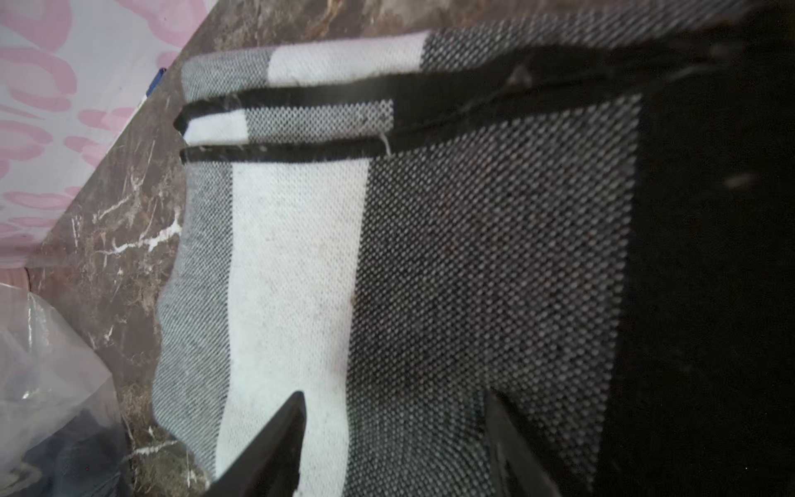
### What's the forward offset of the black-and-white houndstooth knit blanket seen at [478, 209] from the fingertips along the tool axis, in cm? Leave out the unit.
2.5

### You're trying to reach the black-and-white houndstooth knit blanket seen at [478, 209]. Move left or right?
right

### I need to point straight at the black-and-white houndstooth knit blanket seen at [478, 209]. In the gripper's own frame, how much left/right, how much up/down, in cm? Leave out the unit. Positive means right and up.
2.7, 5.8

